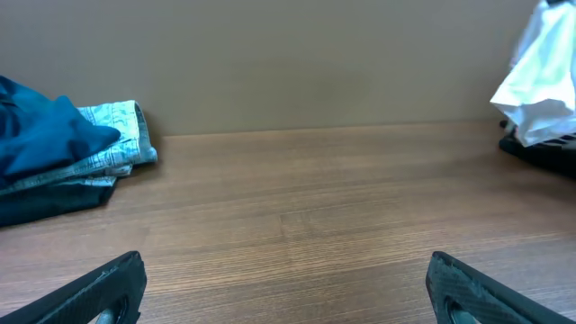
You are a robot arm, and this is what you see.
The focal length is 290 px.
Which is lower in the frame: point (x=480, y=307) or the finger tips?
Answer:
Point (x=480, y=307)
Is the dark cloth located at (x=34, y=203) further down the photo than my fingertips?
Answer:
No
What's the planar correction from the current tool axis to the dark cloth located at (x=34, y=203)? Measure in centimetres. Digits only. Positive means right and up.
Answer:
(-31.5, -13.1)
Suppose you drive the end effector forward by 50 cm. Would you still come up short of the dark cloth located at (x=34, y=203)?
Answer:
No
